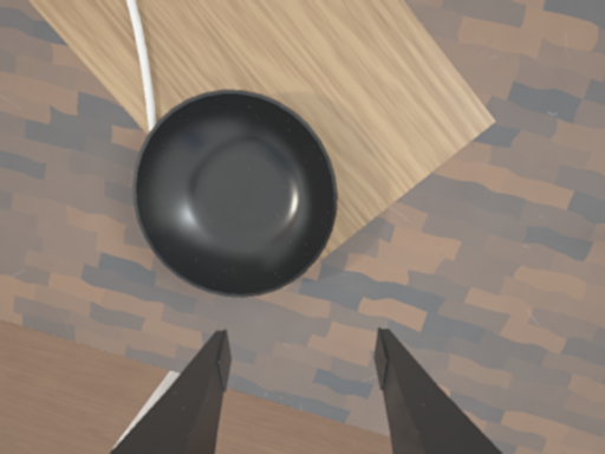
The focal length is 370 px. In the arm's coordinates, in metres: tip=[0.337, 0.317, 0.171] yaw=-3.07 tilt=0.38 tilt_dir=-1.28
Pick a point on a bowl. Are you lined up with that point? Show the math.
Bowl: pixel (234, 193)
Spot straight below the gripper: (319, 238)
Gap right in the image ≈ -0.081 m
Gap up in the image ≈ 0.035 m
Image right, in the arm's axes = (cos(yaw), sin(yaw)) = (cos(-3.07), sin(-3.07)) = (-0.997, -0.072)
Image up, in the arm's axes = (-sin(yaw), cos(yaw)) = (0.072, -0.997)
Move = gap right * image right + gap up * image up = -0.081 * (-0.997, -0.072) + 0.035 * (0.072, -0.997) = (0.083, -0.029) m
Goal = tip + move = (0.337, 0.317) + (0.083, -0.029) = (0.420, 0.288) m
Length of the move = sqrt(0.083^2 + (-0.029)^2) = 0.088 m
Lined up (within 0.02 m)? 0.088 >= 0.02, so no
